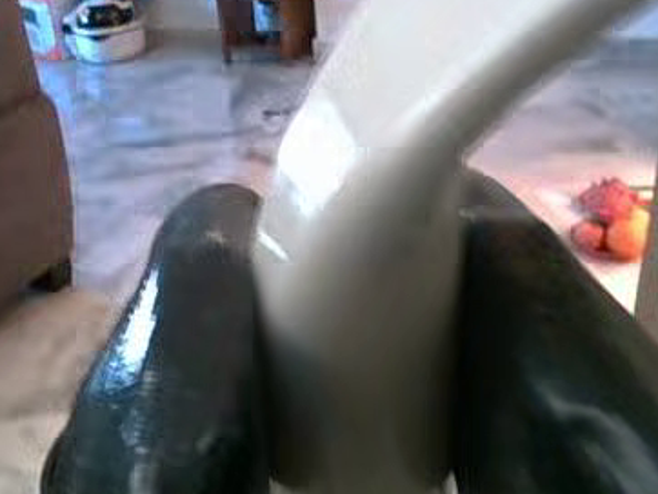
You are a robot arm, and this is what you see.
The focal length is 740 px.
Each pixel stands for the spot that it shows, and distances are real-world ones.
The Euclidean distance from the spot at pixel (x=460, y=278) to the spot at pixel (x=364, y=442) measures 1.9 centimetres.
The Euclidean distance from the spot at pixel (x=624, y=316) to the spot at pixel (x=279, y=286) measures 3.2 centimetres.
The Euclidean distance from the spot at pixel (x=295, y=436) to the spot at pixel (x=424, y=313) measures 1.9 centimetres.
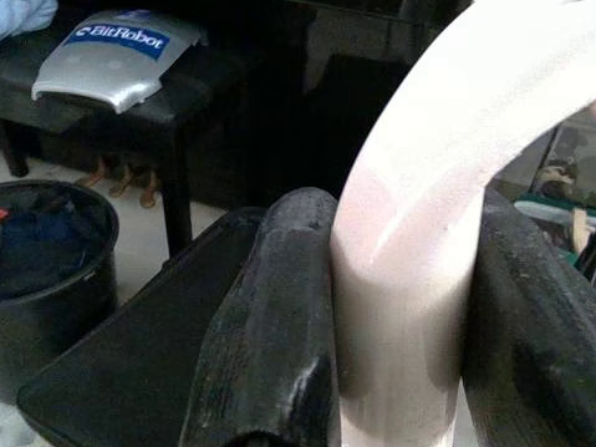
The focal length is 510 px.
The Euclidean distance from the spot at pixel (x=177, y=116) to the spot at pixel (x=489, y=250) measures 70.3 centimetres.
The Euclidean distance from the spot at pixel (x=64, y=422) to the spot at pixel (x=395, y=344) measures 61.9 centimetres.
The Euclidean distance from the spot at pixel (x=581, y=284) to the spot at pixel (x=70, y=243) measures 84.6 centimetres.
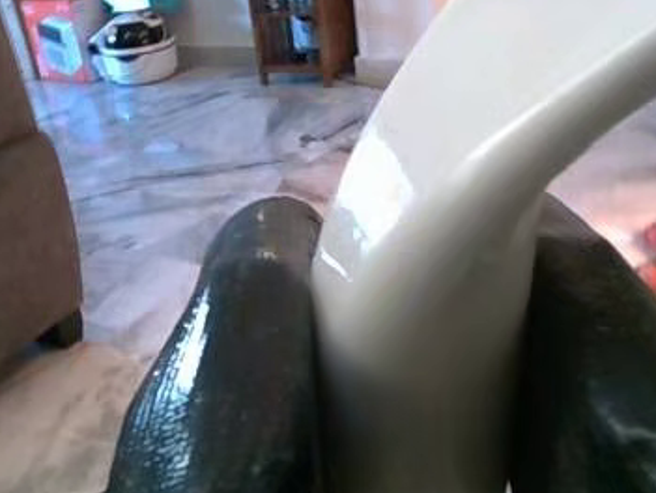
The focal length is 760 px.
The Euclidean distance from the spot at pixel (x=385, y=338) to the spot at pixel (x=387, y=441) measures 1.2 centimetres.
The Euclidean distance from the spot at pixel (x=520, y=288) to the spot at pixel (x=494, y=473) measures 2.3 centimetres.
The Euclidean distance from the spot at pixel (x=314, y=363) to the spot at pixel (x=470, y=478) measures 2.0 centimetres.
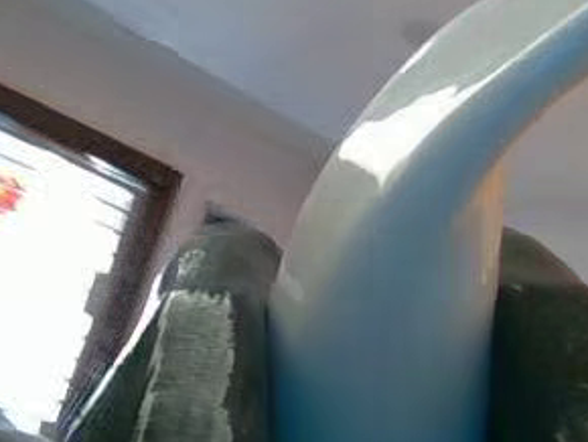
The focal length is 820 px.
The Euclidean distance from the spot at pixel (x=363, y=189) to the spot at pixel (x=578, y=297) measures 2.0 centimetres.
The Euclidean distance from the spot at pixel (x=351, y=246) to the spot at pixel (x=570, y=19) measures 2.4 centimetres.
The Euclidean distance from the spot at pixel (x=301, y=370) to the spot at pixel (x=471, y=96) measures 2.6 centimetres.
